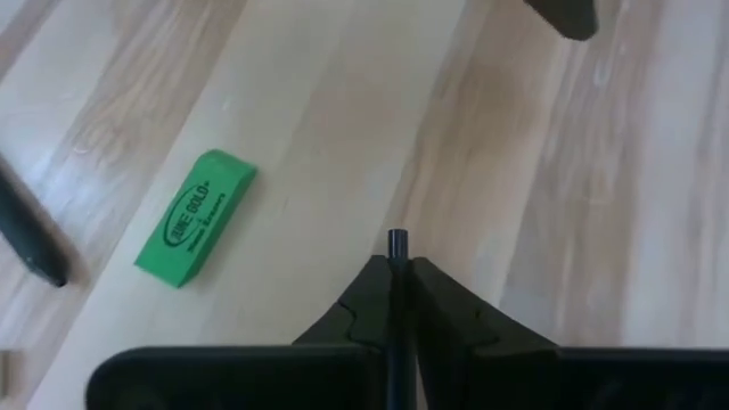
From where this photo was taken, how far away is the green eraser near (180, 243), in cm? 12.4 centimetres.
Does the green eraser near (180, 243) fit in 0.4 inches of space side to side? Nope.
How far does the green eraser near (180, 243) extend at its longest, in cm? 4.8 centimetres.
